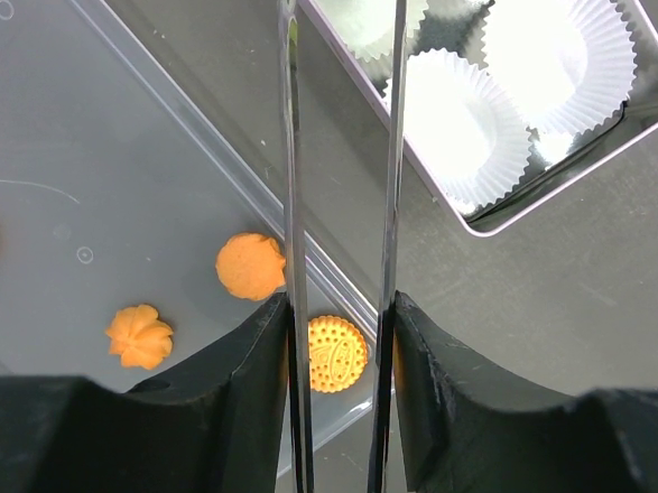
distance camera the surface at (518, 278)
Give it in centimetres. 26.1 cm.
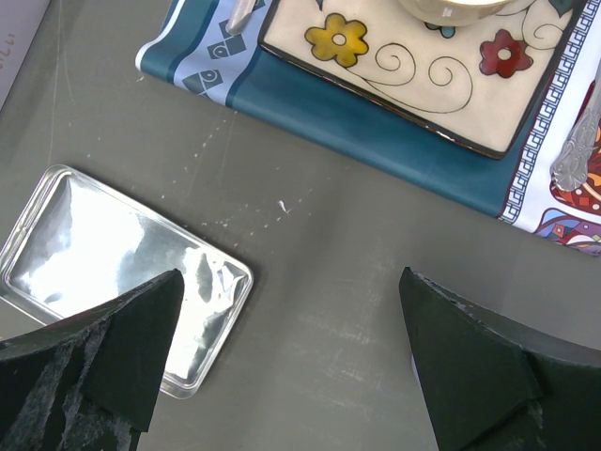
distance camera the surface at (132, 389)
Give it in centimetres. 10.4 cm.
